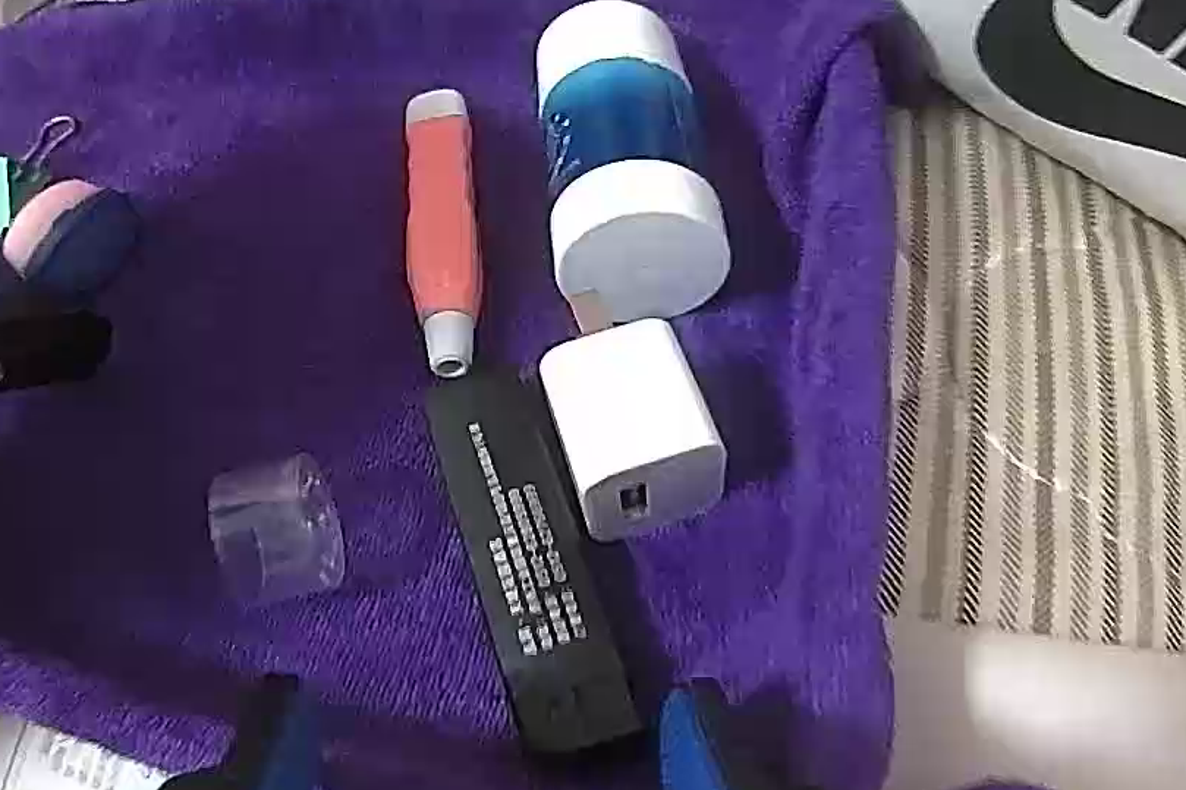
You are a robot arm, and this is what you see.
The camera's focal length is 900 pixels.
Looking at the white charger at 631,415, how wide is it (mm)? around 25 millimetres
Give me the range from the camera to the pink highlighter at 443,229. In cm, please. around 19.9 centimetres
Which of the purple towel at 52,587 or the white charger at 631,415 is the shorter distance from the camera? the white charger
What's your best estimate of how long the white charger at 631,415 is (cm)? around 3.7 centimetres
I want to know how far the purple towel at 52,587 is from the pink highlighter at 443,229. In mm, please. around 123 millimetres
